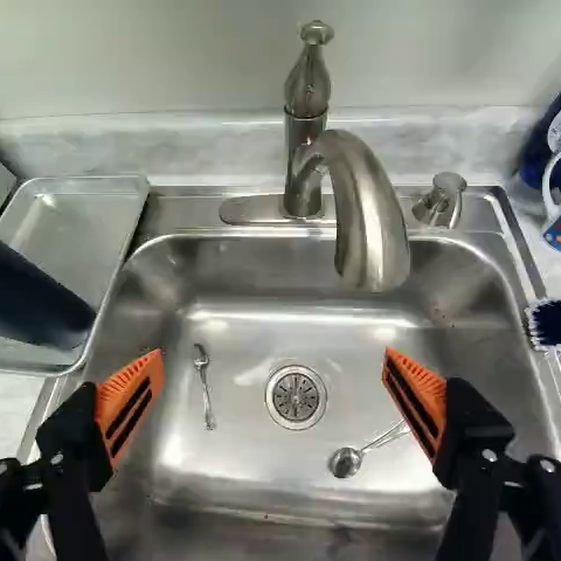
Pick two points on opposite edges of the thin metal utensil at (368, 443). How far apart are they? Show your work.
True span ≈ 14.2 cm
Opposite edges: (332, 472), (398, 421)
Apparent span = √((398 - 332)² + (472 - 421)²) = 83 px
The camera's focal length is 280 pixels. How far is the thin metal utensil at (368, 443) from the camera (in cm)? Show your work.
Distance = focal length × true span / apparent span = 280 × 14.2 / 83 = 47.9 cm
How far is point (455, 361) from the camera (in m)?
0.45
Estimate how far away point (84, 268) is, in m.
0.42
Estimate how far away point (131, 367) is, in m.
0.15
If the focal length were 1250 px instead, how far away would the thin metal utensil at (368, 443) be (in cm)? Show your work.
Distance = focal length × true span / apparent span = 1250 × 14.2 / 83 = 213.9 cm
